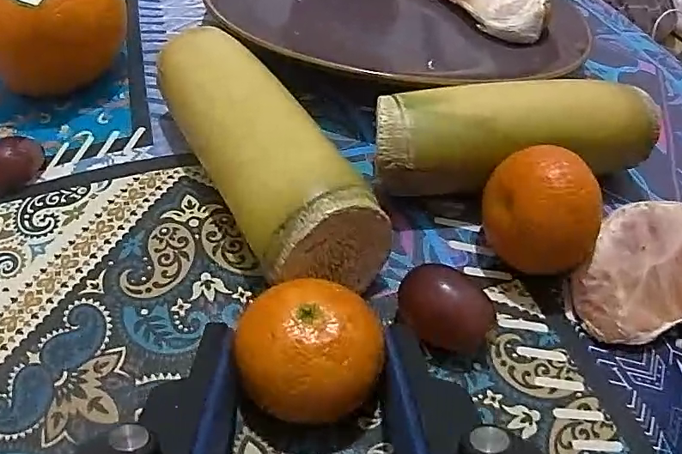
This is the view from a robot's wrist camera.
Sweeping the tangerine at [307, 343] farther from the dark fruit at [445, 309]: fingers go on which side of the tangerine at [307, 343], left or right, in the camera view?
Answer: right
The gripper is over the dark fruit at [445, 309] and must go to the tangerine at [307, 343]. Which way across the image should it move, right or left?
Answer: left
